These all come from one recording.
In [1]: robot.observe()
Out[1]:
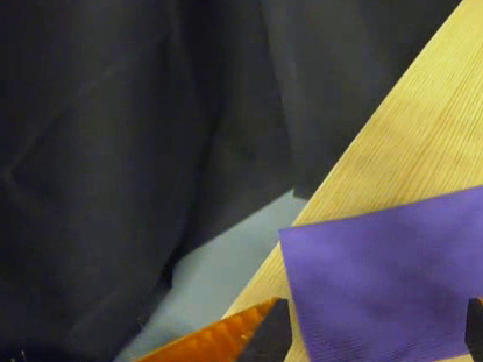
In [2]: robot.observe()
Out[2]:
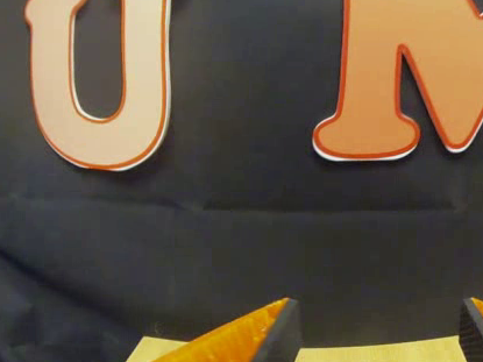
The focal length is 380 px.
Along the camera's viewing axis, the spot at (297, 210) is 46.2 centimeters out.
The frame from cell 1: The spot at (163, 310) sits 92.9 centimeters from the camera.
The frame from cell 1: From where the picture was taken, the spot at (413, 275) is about 22.4 centimeters away.
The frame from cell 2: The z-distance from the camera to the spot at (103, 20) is 45.7 centimeters.
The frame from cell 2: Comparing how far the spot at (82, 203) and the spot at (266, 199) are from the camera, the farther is the spot at (82, 203).
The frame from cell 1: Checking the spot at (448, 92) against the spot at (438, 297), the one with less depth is the spot at (438, 297).
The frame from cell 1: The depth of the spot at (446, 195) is 24.9 centimeters.
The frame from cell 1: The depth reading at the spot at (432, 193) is 26.0 centimeters.
